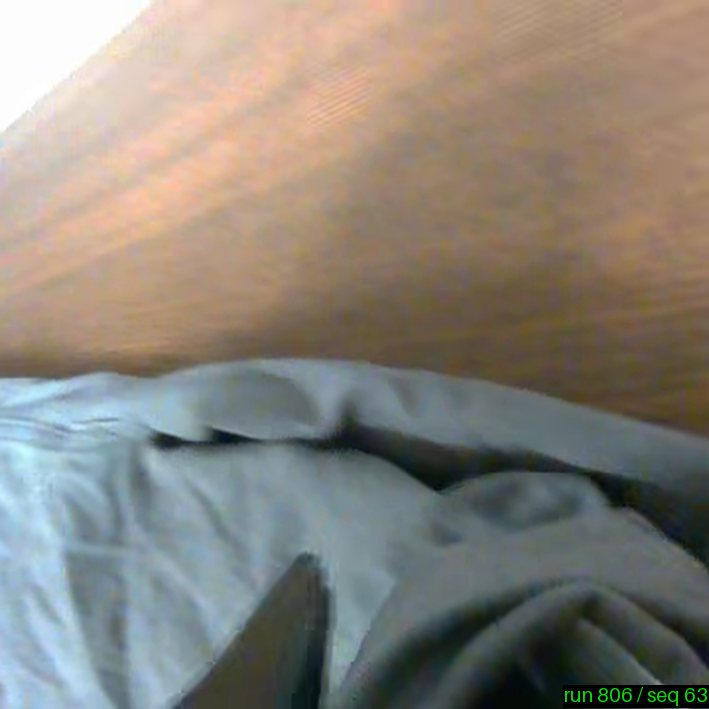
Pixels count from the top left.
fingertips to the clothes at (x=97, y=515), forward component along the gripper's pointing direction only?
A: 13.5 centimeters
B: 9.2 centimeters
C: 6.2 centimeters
A
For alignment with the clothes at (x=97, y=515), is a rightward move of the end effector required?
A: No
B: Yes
A
